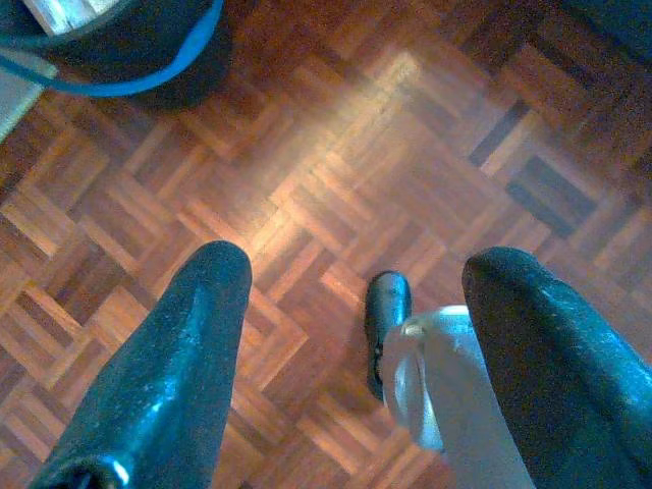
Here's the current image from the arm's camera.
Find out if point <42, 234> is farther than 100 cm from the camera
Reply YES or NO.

NO

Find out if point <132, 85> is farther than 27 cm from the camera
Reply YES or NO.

YES

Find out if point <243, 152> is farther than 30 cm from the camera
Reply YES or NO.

YES

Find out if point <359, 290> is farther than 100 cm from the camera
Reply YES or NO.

NO

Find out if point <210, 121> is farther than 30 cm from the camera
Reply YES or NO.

YES

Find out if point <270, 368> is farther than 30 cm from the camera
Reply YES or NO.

YES

